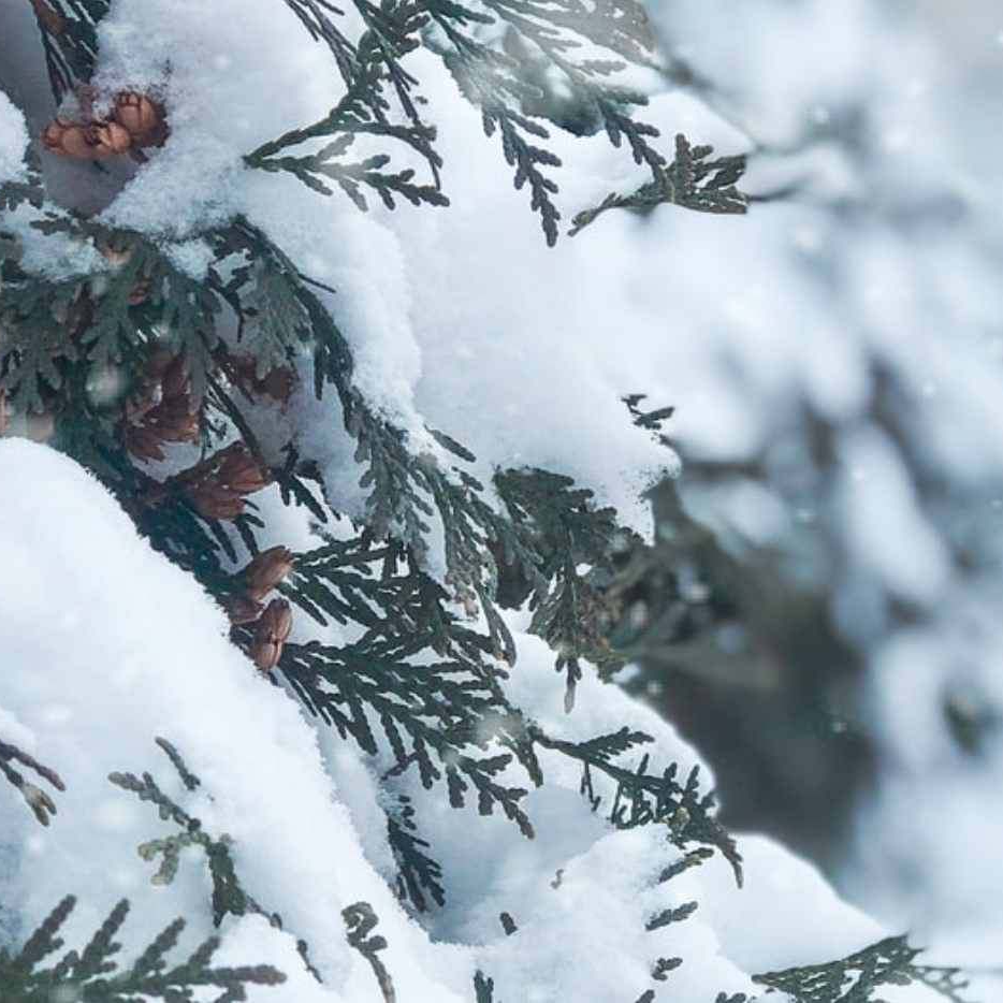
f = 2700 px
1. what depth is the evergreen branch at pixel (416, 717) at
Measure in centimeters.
44.9
